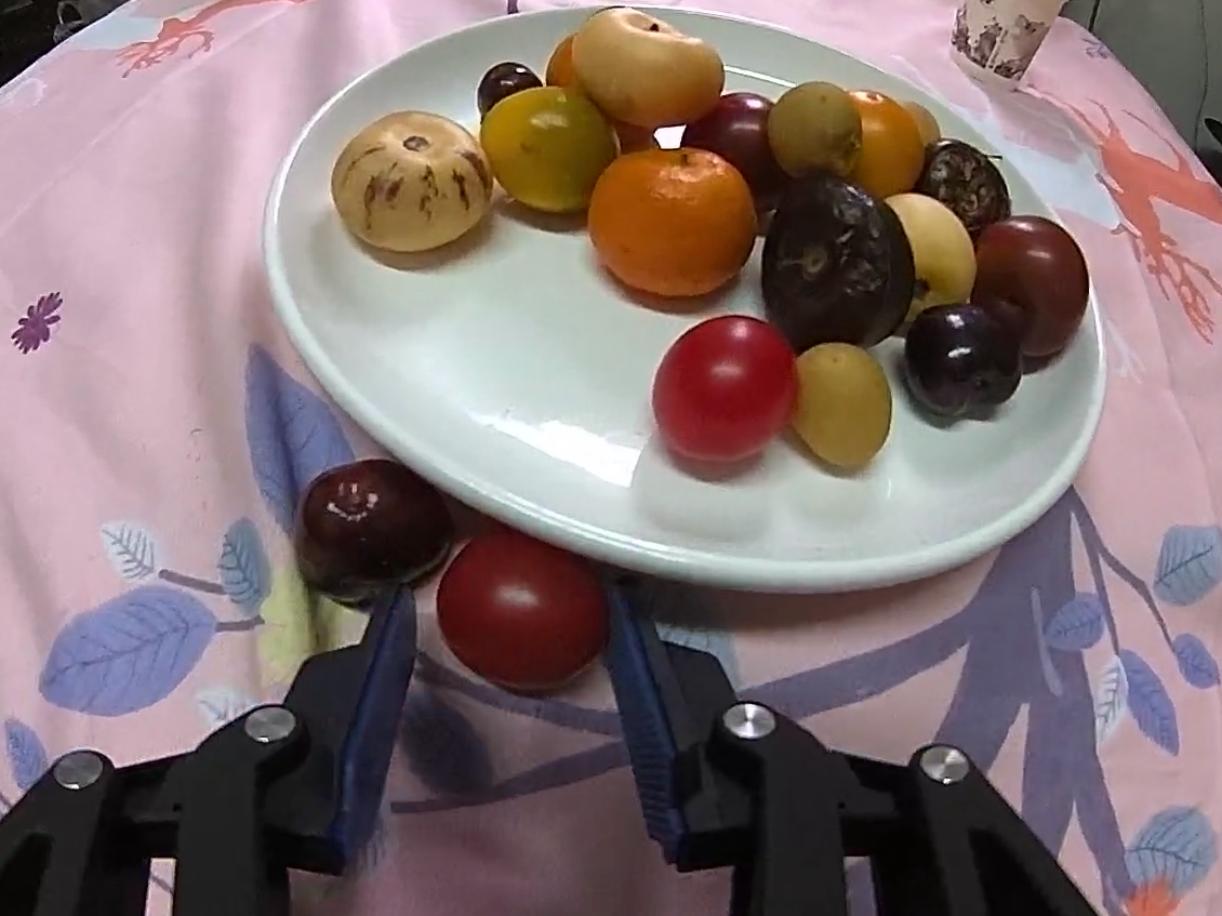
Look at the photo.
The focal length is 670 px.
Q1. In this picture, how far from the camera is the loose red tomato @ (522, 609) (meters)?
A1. It's 0.113 meters away.

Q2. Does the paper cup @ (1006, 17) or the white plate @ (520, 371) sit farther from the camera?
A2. The farther one is the paper cup.

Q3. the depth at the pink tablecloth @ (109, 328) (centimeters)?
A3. Its depth is about 19.1 centimeters.

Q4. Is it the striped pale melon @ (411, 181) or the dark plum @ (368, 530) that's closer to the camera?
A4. Closer: the dark plum

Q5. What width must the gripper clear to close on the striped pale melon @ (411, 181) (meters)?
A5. 0.044 meters

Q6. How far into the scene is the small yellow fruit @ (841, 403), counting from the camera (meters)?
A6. That's 0.131 meters.

